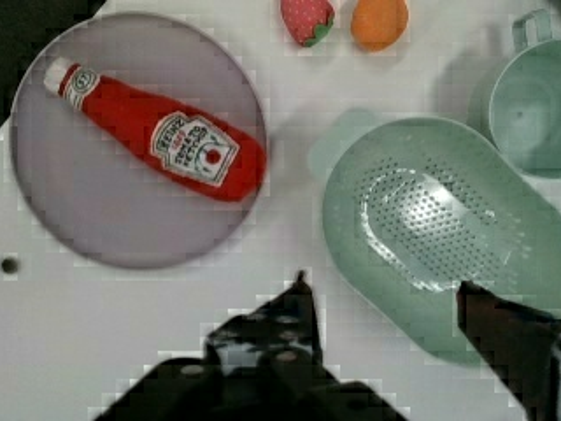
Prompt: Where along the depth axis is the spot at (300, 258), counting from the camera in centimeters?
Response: 56.2 cm.

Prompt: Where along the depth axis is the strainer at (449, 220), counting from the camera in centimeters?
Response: 53.5 cm.

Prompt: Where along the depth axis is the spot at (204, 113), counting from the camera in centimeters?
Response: 51.6 cm.

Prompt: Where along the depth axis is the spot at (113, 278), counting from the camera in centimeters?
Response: 55.8 cm.

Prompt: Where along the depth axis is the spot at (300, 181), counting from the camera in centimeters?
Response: 56.5 cm.

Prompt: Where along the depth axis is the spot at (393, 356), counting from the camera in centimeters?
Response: 55.9 cm.

